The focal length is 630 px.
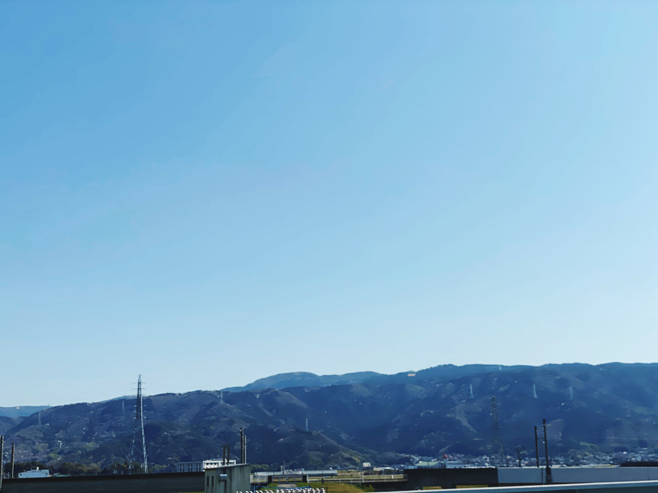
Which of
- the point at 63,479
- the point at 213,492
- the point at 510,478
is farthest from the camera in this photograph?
the point at 510,478

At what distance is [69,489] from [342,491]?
2948 cm

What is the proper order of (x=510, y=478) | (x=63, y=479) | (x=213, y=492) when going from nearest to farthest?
(x=213, y=492)
(x=63, y=479)
(x=510, y=478)

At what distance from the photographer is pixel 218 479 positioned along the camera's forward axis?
28.7 meters

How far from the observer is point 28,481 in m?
60.8

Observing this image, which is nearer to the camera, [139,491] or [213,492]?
[213,492]

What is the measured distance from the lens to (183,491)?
62.8 metres

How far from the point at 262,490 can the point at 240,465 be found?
23485 mm

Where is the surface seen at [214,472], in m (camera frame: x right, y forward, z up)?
(-5.24, 28.78, -10.37)

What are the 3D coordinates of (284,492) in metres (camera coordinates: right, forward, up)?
(-1.68, 23.53, -9.21)

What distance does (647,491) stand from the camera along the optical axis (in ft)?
71.8

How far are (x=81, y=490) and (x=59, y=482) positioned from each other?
227 centimetres

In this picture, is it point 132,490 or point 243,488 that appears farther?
point 132,490

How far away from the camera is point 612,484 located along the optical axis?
2177 centimetres

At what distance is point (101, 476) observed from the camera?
6319 centimetres

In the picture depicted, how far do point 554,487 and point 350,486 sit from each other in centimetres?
6217

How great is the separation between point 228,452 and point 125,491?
1070cm

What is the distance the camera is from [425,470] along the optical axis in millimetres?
79312

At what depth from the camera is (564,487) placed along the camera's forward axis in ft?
70.8

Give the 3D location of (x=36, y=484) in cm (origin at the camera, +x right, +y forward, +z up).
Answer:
(-2834, 6094, -2311)

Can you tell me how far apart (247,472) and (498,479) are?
50.7 metres

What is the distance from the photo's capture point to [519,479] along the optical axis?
73.4 meters
